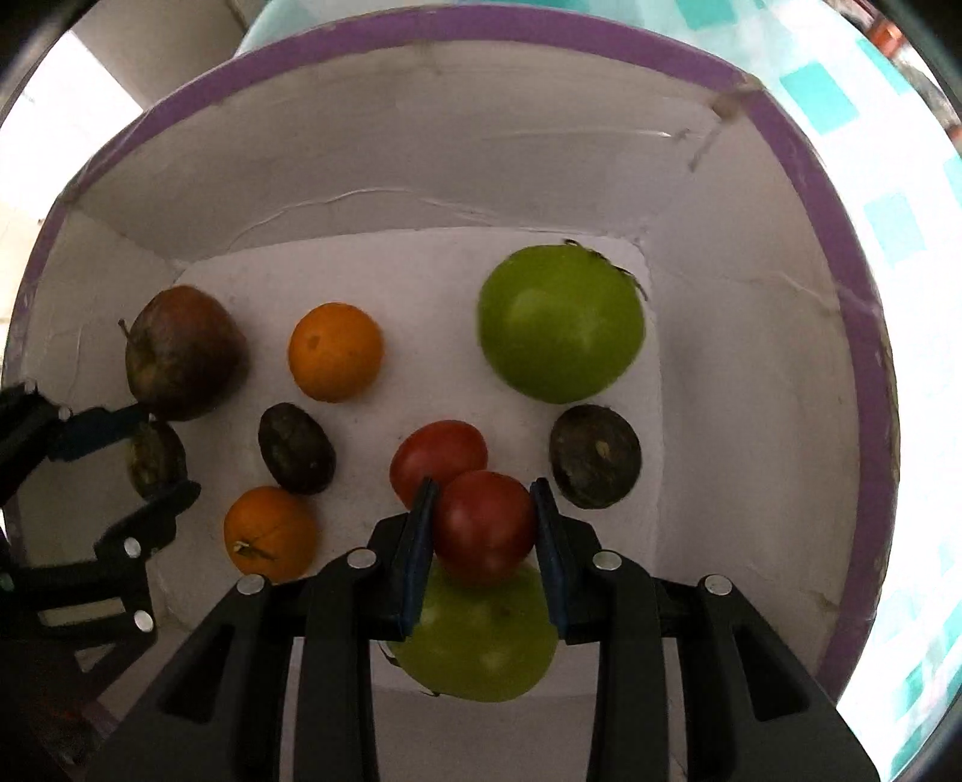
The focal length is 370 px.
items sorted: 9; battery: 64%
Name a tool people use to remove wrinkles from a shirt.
A clothes iron

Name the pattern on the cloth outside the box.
Checked squares

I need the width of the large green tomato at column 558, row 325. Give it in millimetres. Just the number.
57

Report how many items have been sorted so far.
9 items have been sorted so far.

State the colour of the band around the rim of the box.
Purple

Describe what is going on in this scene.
A black two-fingered gripper is holding a small round red fruit, possibly a tomato, over a pale box. Other fruits and vegetables lie spread across the bottom of the box, and part of another black gripper is visible at the left.

